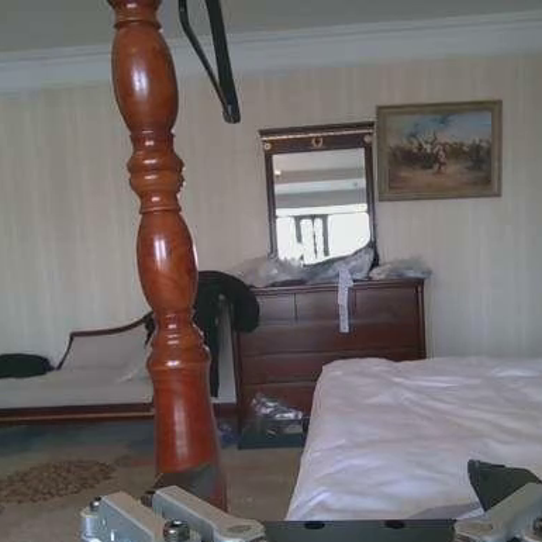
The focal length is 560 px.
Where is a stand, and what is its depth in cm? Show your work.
Pixel: (173, 310)
Edges: (137, 256), (193, 250)
Span in the image = √((193 - 137)² + (256 - 250)²) = 56 px
True span ≈ 7.3 cm
Distance = focal length · true span / span in the image = 560 · 7.3 / 56 = 73.0 cm
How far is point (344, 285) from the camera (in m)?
3.26
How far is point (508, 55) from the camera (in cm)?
358.4
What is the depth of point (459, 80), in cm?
361.3
